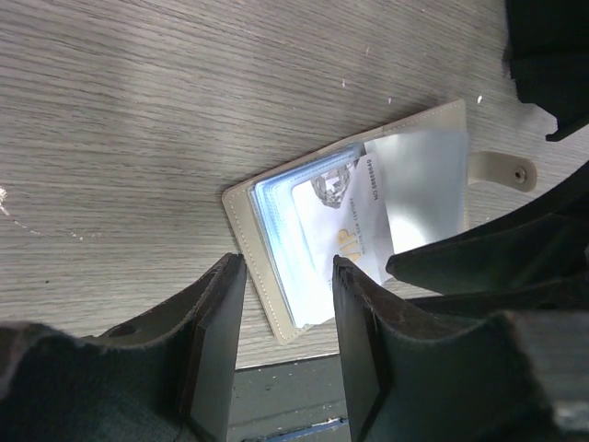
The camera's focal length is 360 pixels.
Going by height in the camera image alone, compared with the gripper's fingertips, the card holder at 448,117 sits higher.
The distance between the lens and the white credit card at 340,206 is 0.203 metres.
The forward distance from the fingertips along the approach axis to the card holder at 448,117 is 0.115 metres.
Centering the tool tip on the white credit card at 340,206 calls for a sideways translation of 0.029 metres right.
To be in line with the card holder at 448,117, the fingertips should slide 0.102 metres right.
